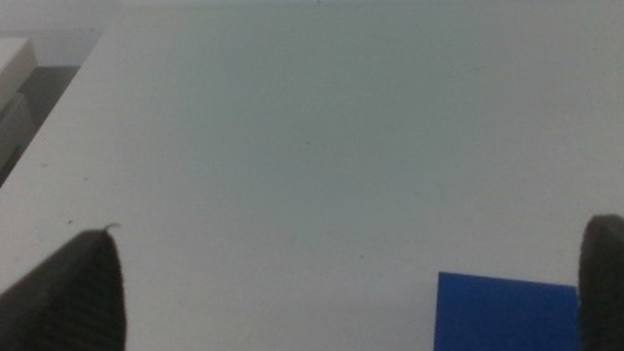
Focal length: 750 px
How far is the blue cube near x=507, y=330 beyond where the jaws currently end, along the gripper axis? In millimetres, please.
The blue cube near x=507, y=330 is 116mm ahead.
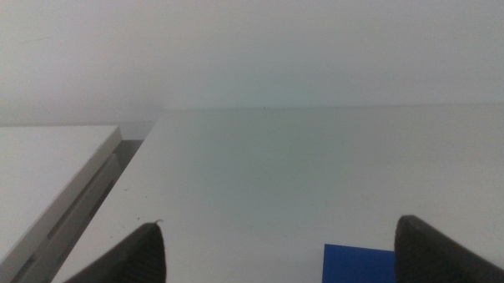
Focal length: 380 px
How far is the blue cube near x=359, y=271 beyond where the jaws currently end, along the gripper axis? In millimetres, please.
The blue cube near x=359, y=271 is 117mm ahead.
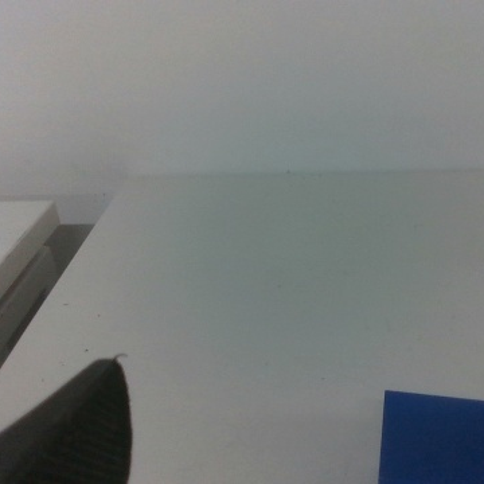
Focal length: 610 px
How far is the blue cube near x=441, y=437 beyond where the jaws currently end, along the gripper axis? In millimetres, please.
The blue cube near x=441, y=437 is 118mm ahead.
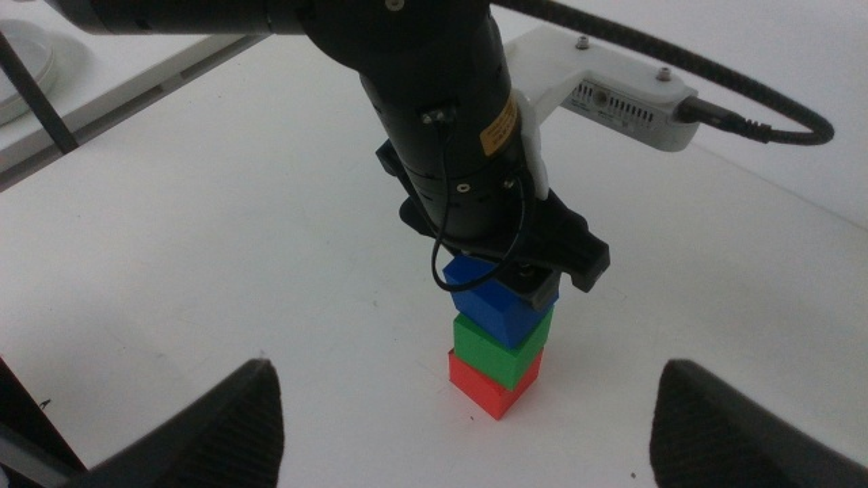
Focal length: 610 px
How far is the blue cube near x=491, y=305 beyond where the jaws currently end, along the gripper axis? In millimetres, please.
The blue cube near x=491, y=305 is 221mm ahead.
